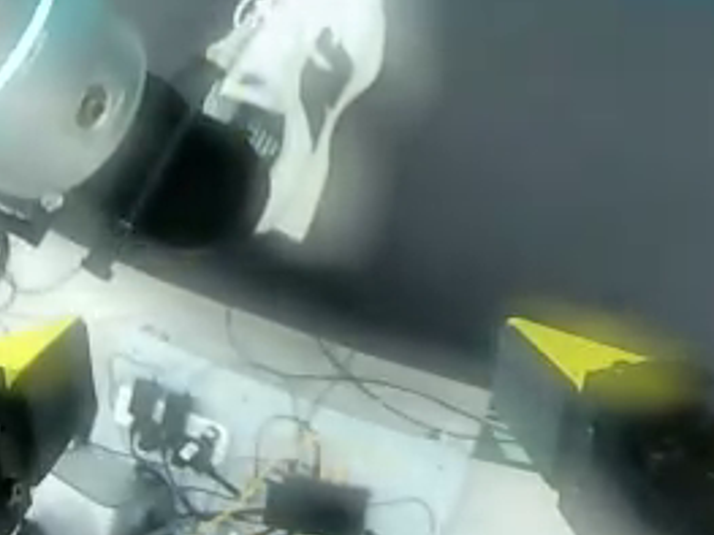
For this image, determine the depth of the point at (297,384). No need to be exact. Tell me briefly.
In camera coordinates, the point at (297,384) has a depth of 1.15 m.
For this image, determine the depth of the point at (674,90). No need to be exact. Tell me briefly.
In camera coordinates, the point at (674,90) has a depth of 0.42 m.
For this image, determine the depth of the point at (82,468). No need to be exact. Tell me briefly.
In camera coordinates, the point at (82,468) has a depth of 1.07 m.
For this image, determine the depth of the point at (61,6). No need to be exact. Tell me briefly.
In camera coordinates, the point at (61,6) has a depth of 0.15 m.
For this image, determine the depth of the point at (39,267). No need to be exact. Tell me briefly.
In camera coordinates, the point at (39,267) has a depth of 1.44 m.
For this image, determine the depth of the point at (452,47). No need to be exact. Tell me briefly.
In camera coordinates, the point at (452,47) has a depth of 0.47 m.
